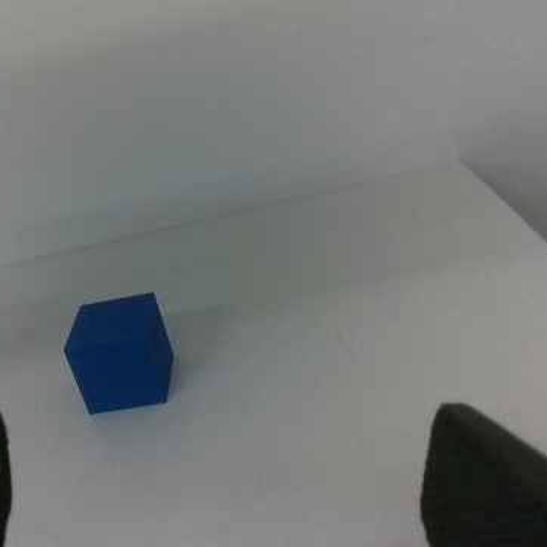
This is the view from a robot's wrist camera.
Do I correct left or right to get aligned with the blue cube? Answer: left
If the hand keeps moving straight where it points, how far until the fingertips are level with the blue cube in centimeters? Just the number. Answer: 25.8
